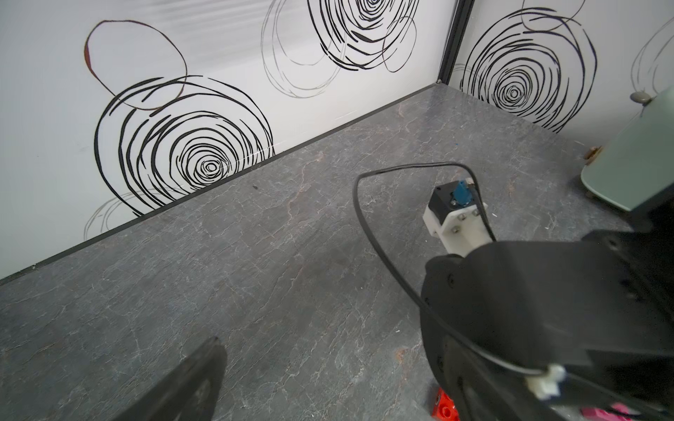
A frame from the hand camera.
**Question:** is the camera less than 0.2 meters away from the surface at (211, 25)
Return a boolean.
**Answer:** False

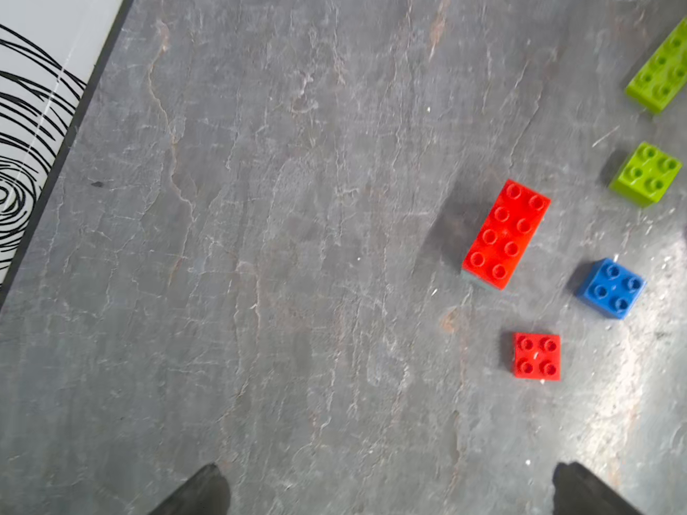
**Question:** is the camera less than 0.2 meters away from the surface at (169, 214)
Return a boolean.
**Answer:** False

